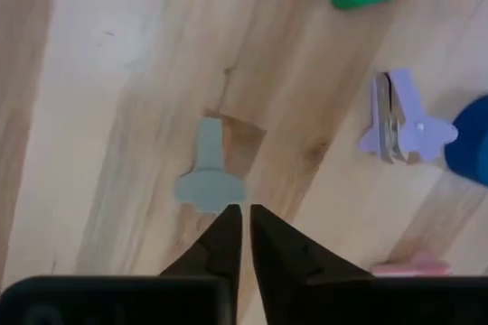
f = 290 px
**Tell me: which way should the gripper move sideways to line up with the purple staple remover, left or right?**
right

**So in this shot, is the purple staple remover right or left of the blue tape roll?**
left

